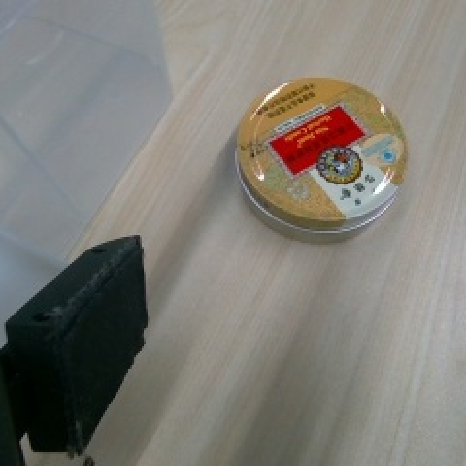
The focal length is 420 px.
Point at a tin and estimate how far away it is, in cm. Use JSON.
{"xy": [323, 154], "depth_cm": 16.9}
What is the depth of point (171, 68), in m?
0.214
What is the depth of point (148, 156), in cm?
19.4
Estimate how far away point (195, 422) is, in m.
0.152
